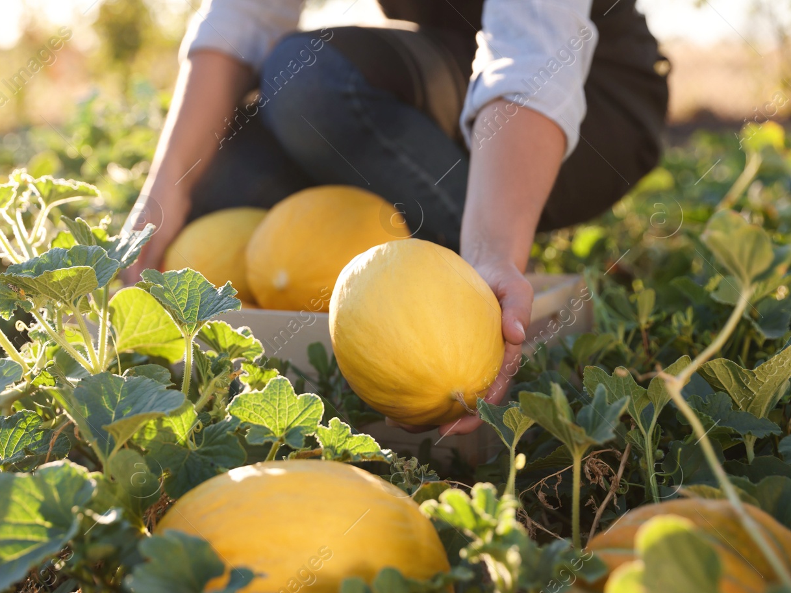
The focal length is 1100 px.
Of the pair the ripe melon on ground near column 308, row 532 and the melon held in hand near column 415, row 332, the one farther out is the melon held in hand.
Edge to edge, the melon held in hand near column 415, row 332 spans fifteen centimetres.
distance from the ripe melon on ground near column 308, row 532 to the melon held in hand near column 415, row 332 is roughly twenty-six centimetres
